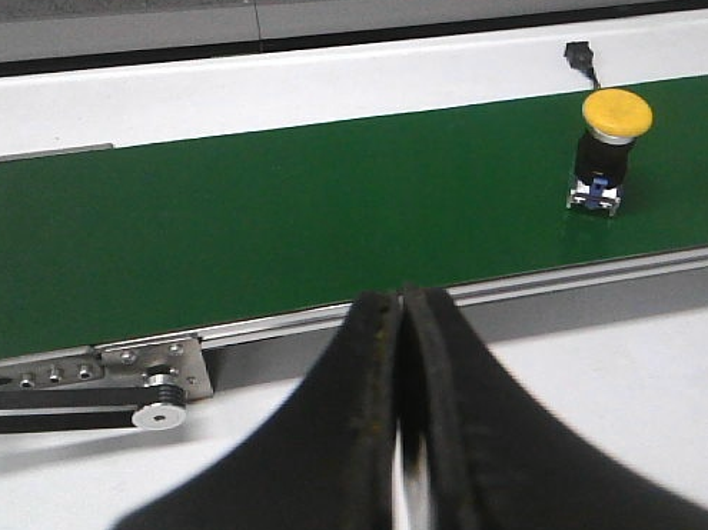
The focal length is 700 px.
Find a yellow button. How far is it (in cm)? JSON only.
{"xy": [614, 110], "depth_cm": 38.5}
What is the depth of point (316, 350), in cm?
44.5
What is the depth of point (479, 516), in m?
0.061
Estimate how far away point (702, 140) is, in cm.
47.6
